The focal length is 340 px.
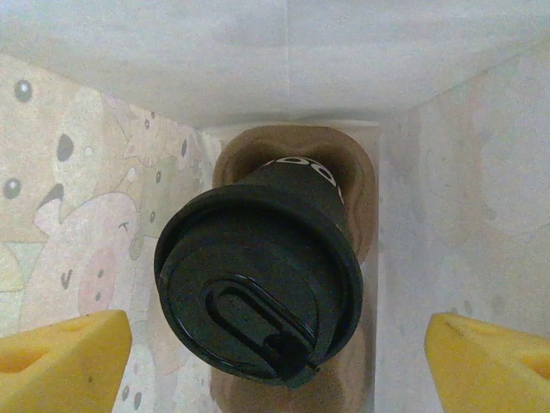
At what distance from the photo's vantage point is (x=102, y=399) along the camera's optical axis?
3.21 inches

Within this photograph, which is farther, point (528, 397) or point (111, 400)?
point (111, 400)

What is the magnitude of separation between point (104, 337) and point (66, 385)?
0.048ft

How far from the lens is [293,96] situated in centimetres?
15.5

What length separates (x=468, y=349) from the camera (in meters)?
0.075

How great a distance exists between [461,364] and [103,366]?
0.279 ft

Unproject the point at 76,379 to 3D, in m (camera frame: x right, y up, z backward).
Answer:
(-0.042, -0.037, -0.071)

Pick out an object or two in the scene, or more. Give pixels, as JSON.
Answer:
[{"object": "brown cardboard carrier", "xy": [357, 185]}, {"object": "takeout coffee", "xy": [258, 288]}]

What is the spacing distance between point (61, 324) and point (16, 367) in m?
0.011

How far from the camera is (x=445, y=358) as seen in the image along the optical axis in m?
0.084

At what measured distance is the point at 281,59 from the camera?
0.380 feet

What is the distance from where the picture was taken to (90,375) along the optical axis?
7.6 centimetres

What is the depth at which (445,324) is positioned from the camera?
0.084 meters

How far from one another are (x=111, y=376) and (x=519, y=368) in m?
0.091

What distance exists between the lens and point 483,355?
0.070 metres

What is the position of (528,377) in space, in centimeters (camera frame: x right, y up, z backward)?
(4.6, -3.1, -6.0)
